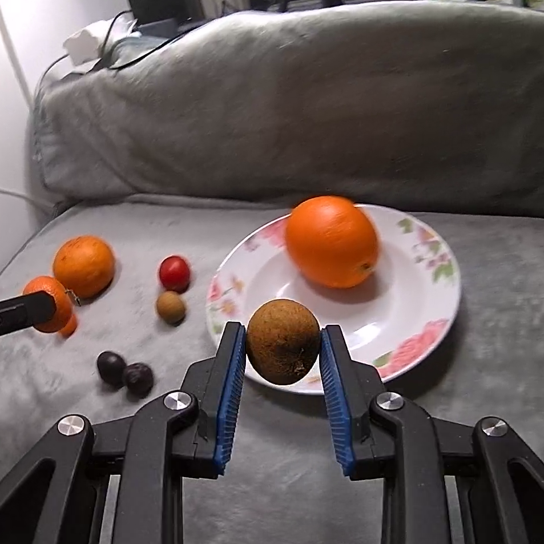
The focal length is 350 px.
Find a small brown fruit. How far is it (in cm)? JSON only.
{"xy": [283, 331], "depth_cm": 11.3}
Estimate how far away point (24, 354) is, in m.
0.278
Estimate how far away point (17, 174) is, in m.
0.452
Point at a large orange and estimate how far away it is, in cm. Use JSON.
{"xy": [331, 238], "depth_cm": 23.7}
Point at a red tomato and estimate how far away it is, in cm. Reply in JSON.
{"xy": [173, 269], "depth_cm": 30.5}
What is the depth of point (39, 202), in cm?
49.5
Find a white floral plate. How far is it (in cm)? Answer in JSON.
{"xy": [391, 318], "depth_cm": 23.2}
